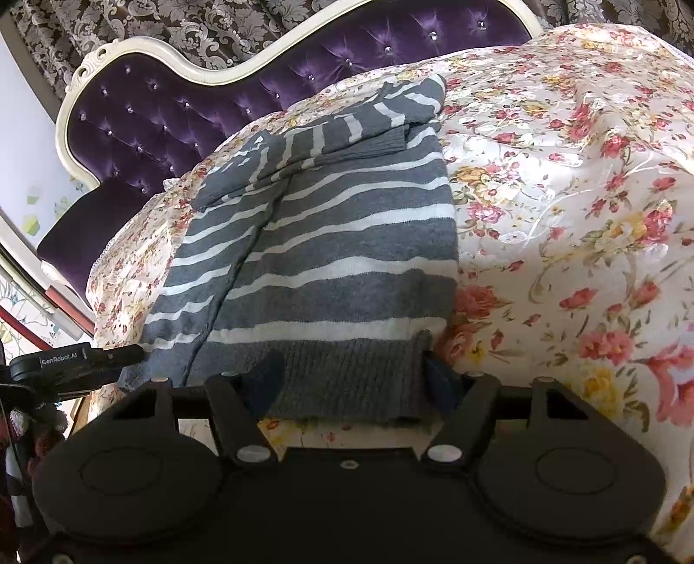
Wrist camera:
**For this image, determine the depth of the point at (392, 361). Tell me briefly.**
5.6 in from the camera.

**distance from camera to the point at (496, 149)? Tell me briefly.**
Somewhere near 8.5 in.

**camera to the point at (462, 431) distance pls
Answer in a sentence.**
The point at (462, 431) sits about 2.5 in away.

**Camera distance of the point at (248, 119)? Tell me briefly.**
Looks like 27.1 in.

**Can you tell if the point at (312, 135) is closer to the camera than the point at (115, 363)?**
No

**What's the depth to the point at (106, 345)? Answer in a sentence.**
That's 13.7 in.

